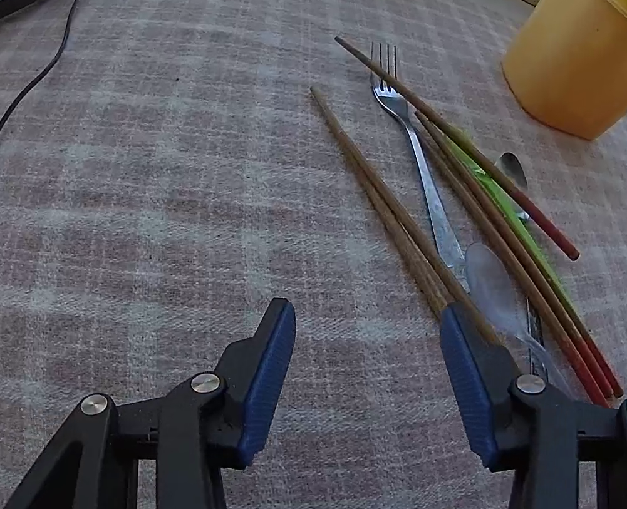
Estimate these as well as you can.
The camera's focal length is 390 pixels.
Operator: Does point column 294, row 452 or point column 578, row 190 sit farther from the camera?
Robot: Point column 578, row 190
Operator: Distance from camera to point column 279, row 433: does it exceed 18 centimetres?
Robot: No
Operator: For my depth test, please say which of point column 412, row 367 and point column 239, row 76 is the farther object.
Robot: Point column 239, row 76
Operator: Find the distance between point column 458, row 427 and the camera. No need to be exact. Spell it out.
Robot: Sixteen centimetres
Operator: Estimate the distance between the camera and point column 252, row 375. No need to be exact. Spell it out.
Robot: Eight centimetres
